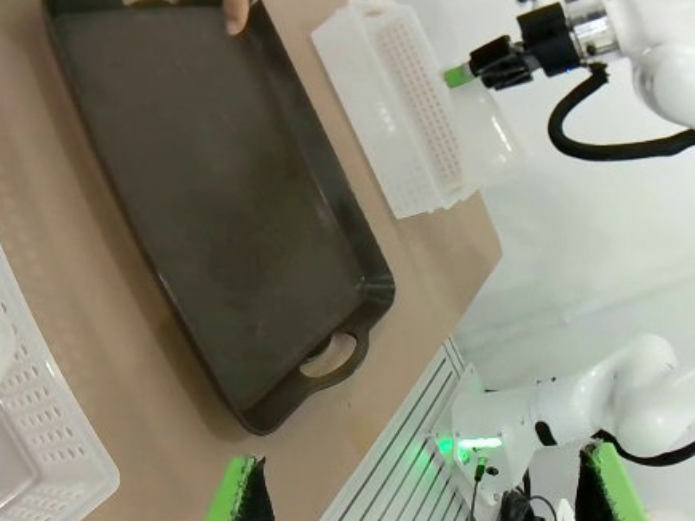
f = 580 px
The depth offset of the point at [310, 432] relative to the point at [45, 69] is 12 cm.
The camera sees the point at [405, 79] at a depth of 86 cm.
From the point at [644, 219] to the point at [45, 69] it is 157 cm.
A straight line from the point at [678, 173] to the point at [512, 48] would be 104 cm long.
The actual distance between the point at [157, 464] and the point at [405, 79] is close to 68 cm.
Of the point at [157, 464] and the point at [512, 48], the one in front from the camera's view is the point at [157, 464].
The camera is separated from the point at [644, 219] by 152 cm.
From the lens, the point at [678, 173] is about 143 cm away.
